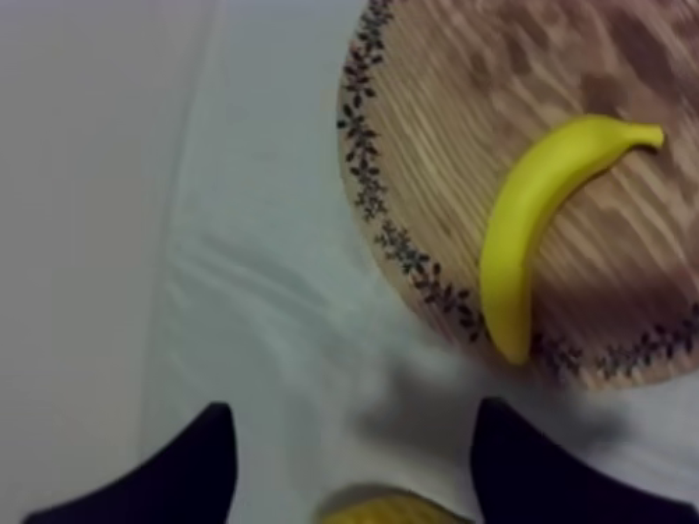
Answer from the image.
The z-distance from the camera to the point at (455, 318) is 36 centimeters.
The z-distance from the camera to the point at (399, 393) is 40 centimeters.
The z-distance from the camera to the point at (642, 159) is 29 centimeters.
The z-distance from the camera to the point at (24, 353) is 37 centimeters.
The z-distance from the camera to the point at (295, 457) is 47 centimeters.
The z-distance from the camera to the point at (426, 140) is 36 centimeters.
